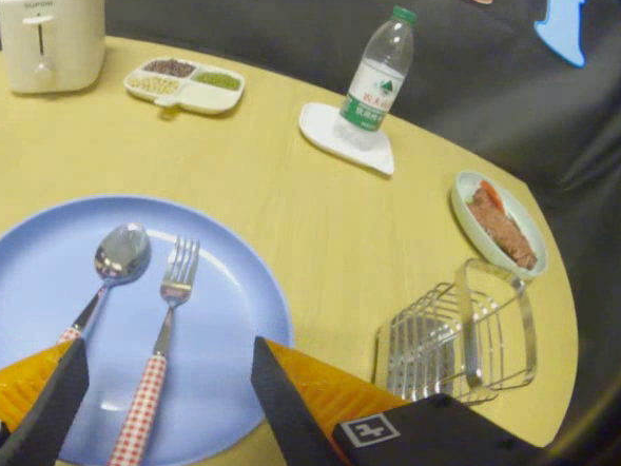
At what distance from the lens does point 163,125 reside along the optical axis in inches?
13.77

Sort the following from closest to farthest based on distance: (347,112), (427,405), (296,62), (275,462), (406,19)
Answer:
(427,405)
(275,462)
(406,19)
(347,112)
(296,62)

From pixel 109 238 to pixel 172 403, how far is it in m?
0.141

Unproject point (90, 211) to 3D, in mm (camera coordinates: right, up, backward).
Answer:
(-159, 17, -214)

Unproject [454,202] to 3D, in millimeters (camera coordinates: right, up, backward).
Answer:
(202, 41, -442)

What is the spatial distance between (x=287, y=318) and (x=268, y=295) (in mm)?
24

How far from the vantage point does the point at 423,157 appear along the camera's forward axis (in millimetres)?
542

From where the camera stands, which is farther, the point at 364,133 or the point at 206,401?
the point at 364,133

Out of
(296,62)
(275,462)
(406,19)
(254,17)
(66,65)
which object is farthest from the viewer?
(296,62)

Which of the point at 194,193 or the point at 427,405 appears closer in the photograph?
the point at 427,405

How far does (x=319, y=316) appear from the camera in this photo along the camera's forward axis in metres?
0.269

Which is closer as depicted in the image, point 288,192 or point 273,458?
point 273,458

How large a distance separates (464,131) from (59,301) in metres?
0.807

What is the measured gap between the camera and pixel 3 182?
214mm

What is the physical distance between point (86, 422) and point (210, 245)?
168mm

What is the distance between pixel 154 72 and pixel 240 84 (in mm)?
128

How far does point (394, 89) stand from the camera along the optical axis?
401mm

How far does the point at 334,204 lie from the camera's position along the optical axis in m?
0.367

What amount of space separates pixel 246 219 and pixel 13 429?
0.864ft

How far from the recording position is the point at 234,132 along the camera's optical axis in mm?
390

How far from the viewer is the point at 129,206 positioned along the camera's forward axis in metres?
0.231

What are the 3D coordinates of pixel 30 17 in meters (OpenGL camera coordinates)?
(-0.283, 0.286, -0.215)

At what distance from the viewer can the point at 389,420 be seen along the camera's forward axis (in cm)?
8.2
